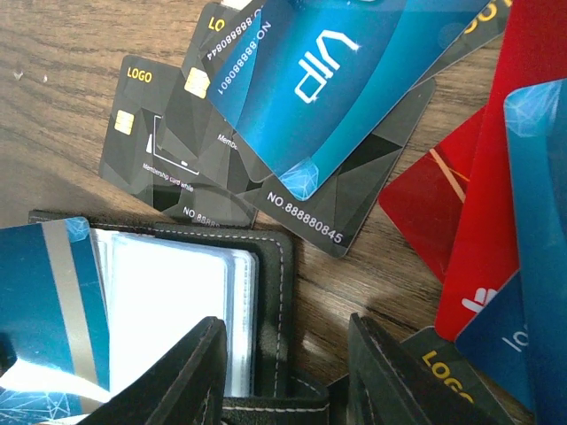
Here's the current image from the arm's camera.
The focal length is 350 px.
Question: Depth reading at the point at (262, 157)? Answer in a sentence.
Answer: Its depth is about 4.3 inches.

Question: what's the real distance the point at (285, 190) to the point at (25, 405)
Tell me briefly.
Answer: ~5.4 inches

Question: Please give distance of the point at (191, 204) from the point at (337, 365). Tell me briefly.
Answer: Just about 3.1 inches.

